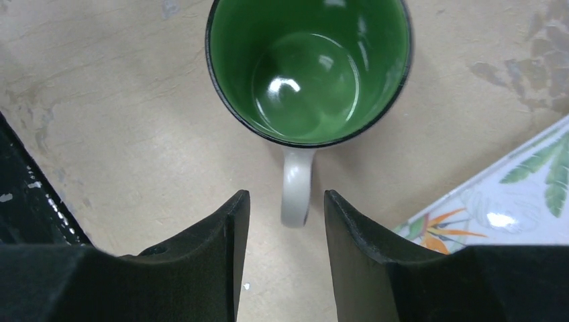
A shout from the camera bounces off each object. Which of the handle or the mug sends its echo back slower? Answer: The mug.
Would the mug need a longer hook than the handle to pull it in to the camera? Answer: Yes.
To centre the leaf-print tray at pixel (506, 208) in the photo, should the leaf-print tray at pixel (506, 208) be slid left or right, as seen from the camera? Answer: Left.
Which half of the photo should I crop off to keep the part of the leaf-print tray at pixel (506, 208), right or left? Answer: Left.
